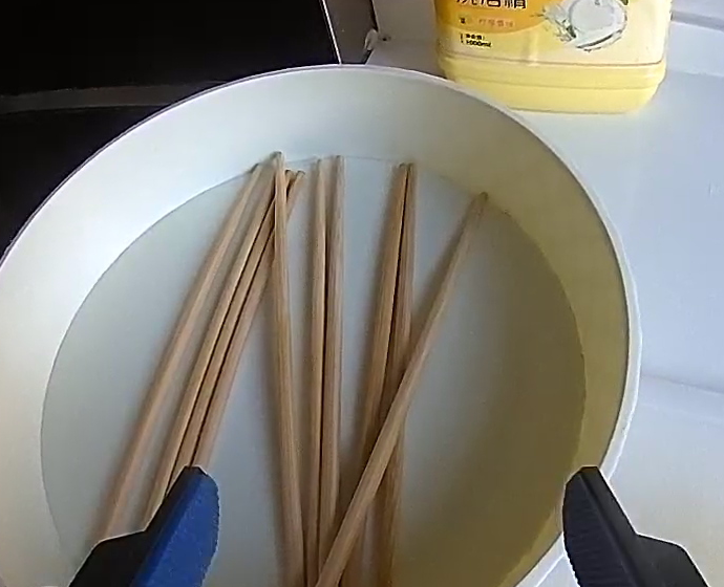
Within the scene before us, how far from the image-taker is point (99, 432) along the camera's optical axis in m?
0.284

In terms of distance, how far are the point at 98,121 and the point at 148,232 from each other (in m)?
0.187

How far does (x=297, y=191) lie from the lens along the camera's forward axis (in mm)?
338

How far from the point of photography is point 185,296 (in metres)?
0.319

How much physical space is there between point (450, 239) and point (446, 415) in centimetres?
9.0

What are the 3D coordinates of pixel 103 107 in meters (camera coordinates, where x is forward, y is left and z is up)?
(0.485, 0.212, 0.154)

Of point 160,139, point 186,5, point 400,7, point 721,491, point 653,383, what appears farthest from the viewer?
point 400,7

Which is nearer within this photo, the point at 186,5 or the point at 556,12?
the point at 556,12

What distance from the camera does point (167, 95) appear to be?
46.0cm

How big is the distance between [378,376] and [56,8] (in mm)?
378

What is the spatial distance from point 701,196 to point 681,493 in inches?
6.81

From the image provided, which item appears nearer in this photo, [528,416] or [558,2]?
[528,416]

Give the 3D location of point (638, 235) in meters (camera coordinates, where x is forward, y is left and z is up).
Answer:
(0.313, -0.143, 0.032)

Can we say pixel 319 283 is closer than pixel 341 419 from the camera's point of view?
No

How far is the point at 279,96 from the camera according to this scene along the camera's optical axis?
324 millimetres

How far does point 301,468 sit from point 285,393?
0.109ft

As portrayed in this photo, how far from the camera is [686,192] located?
1.064ft

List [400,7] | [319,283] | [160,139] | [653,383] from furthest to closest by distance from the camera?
[400,7], [160,139], [319,283], [653,383]

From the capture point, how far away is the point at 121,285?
332mm

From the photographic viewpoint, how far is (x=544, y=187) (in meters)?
0.269

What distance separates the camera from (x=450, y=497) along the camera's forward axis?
23.9cm

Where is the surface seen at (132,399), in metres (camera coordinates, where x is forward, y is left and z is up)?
(0.291, 0.109, -0.049)

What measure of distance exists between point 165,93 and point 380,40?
0.166 meters
